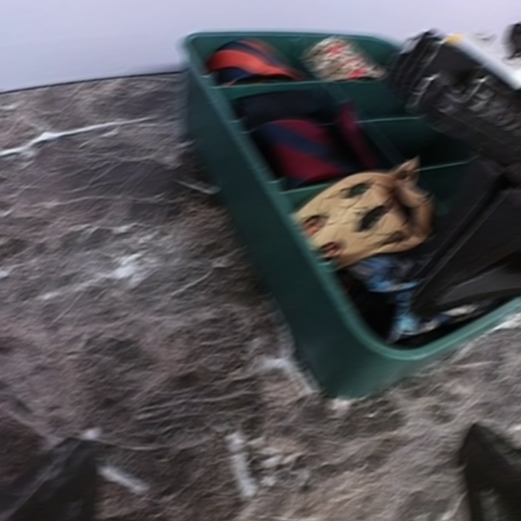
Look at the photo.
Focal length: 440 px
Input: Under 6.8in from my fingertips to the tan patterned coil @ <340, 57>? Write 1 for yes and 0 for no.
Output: 0
